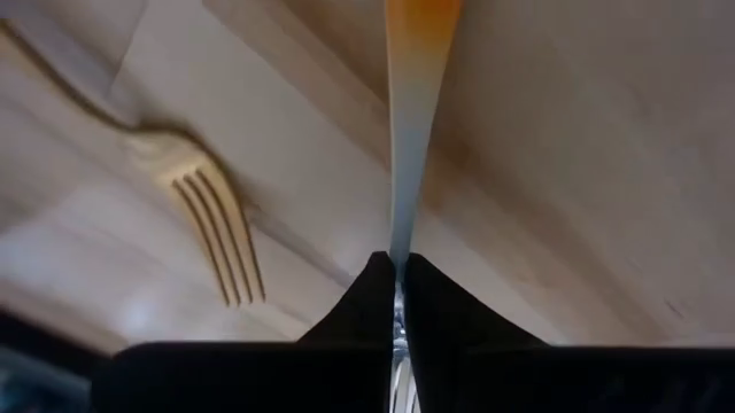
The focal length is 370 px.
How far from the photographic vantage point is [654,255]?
98mm

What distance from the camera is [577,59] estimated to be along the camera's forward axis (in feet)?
0.23

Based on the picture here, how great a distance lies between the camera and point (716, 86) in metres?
0.07

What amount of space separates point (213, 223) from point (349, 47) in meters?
0.08

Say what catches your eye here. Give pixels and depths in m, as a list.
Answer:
- orange-handled fork (410, 126): 0.085 m

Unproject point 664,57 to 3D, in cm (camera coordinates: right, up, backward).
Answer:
(5.3, 2.7, -6.6)

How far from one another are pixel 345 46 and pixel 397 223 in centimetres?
5.0

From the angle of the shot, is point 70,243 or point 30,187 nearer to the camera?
point 30,187

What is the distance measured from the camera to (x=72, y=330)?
0.777 feet

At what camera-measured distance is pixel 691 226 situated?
0.293 feet

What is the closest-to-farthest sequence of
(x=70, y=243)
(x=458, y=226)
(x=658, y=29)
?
(x=658, y=29), (x=458, y=226), (x=70, y=243)

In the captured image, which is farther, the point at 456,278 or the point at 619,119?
the point at 456,278

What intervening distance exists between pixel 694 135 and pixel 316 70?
79 mm

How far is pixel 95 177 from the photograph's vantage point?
0.12 m

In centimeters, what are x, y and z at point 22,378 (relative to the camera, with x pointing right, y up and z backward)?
(-24.0, -11.6, -25.5)

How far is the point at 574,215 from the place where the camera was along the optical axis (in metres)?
0.09

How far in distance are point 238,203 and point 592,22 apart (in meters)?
0.10

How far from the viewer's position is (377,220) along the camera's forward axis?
0.359 feet
